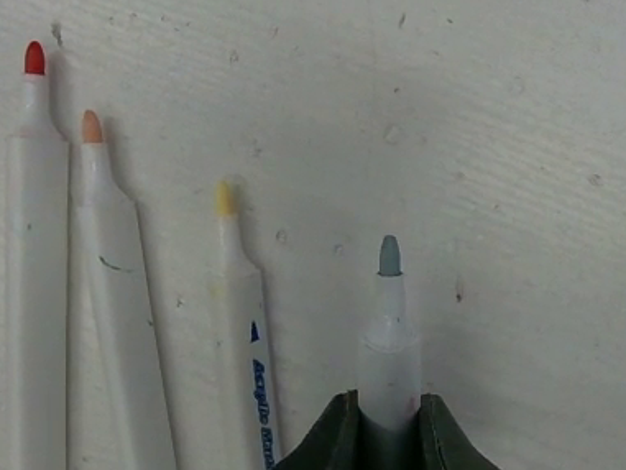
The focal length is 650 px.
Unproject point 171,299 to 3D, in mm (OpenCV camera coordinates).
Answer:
(-33, 16, 157)

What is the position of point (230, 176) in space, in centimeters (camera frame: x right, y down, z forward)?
(-1.8, -1.3, 15.2)

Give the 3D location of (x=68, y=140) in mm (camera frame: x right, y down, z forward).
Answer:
(-54, -21, 154)

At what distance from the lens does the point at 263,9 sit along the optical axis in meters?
0.147

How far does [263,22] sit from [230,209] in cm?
4.1

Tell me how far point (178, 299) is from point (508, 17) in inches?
3.88

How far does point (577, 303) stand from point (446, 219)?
38 millimetres

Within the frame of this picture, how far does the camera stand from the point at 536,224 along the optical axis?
5.76 inches

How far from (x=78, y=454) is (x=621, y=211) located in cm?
14.5

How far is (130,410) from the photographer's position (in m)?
0.155

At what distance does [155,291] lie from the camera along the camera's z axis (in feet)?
0.515

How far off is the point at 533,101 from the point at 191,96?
7.6 cm

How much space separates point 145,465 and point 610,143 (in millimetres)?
133

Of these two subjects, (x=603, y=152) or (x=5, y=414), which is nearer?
(x=603, y=152)

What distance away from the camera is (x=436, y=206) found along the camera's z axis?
14.8 cm

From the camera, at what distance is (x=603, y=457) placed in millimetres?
151

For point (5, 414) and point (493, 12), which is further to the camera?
point (5, 414)

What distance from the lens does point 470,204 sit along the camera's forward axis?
0.147 meters

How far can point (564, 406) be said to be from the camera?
0.495 feet

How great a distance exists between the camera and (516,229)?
14.7 centimetres
